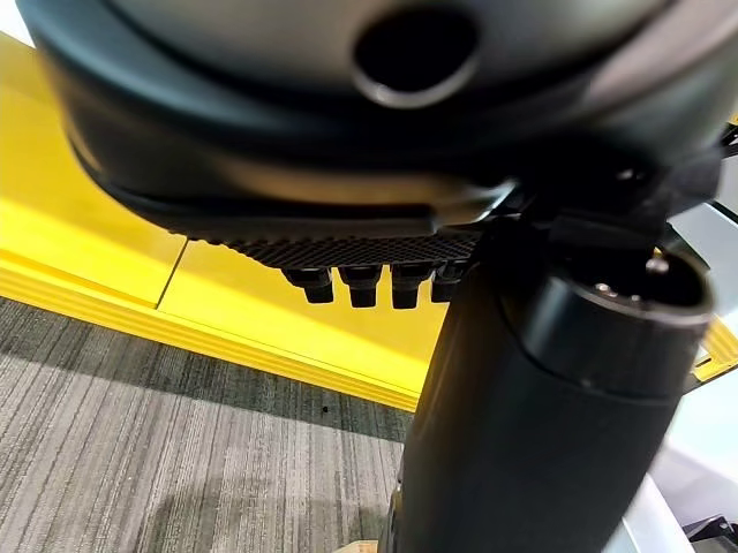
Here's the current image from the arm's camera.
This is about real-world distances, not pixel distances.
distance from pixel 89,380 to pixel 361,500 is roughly 0.463m
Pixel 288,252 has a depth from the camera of 0.086m.
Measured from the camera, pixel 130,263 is 0.423m away.
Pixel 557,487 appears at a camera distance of 0.065m.
